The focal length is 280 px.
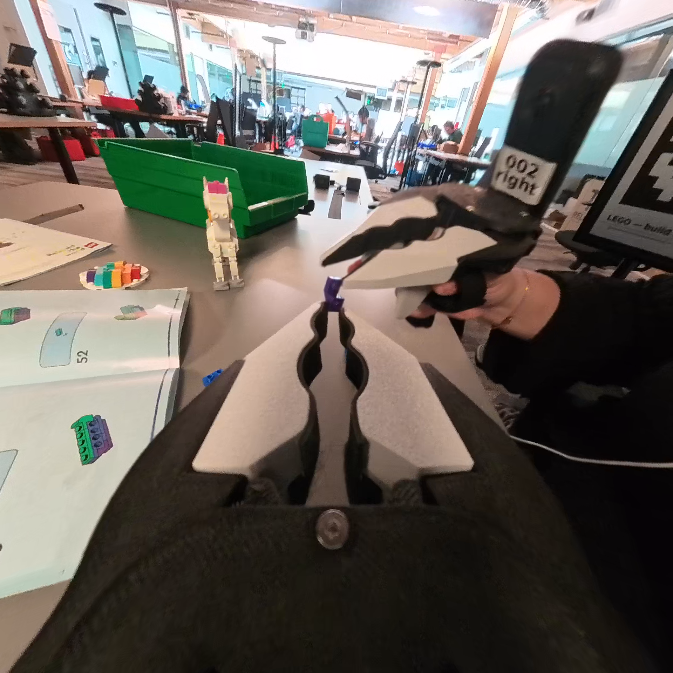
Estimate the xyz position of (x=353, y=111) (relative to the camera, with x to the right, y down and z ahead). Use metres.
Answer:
(0.287, -3.708, 4.664)

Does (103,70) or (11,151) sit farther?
(103,70)

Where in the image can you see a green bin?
(172, 181)

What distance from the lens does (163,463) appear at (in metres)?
0.06

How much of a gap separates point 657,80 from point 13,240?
20.396ft

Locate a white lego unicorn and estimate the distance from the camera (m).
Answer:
(220,233), 0.306 m

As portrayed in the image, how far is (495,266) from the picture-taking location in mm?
168

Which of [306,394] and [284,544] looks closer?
[284,544]

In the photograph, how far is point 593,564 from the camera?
0.17 meters

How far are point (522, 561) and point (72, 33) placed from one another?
797.0cm

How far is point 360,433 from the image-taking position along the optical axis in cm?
7.3

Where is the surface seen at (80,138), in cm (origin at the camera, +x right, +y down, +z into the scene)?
(-402.5, -310.9, 444.4)

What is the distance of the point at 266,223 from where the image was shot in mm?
504

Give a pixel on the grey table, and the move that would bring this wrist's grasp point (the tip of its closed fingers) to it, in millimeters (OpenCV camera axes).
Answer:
(277, 277), offset (-79, -64, 222)

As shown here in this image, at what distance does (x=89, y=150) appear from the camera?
454.6cm

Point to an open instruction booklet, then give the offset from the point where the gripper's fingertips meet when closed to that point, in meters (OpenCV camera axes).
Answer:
(83, 364), offset (-0.185, 0.036, 0.055)

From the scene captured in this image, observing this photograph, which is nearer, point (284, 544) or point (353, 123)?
point (284, 544)

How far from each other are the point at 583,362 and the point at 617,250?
1.890 ft

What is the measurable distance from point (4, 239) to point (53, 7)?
7.61 m

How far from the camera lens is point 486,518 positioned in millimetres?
55

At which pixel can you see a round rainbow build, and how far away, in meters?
(114, 274), 0.306 meters

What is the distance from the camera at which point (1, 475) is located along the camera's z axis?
14.4 centimetres
